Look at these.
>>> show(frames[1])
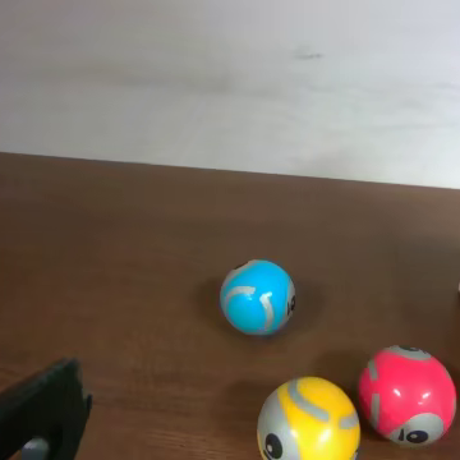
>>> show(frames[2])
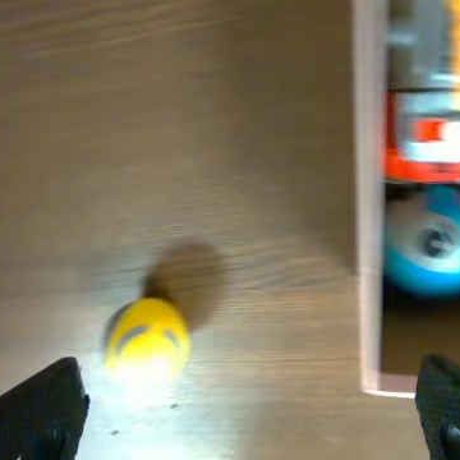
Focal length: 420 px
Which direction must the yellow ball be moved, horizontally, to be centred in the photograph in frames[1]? Left
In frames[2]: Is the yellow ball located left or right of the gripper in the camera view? Left
